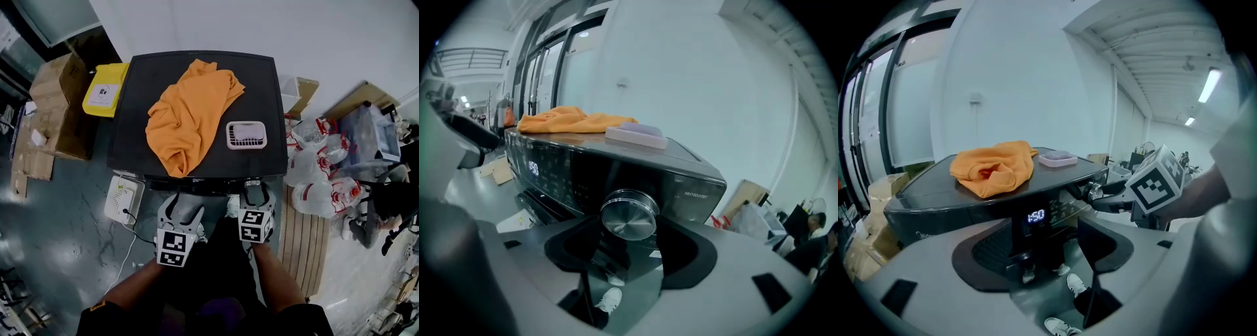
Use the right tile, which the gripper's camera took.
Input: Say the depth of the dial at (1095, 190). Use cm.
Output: 24.7
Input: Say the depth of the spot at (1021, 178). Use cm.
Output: 16.5
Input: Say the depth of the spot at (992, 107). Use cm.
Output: 66.4
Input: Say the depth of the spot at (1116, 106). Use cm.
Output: 142.8
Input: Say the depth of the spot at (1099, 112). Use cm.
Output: 127.7
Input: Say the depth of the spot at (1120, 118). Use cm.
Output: 191.0
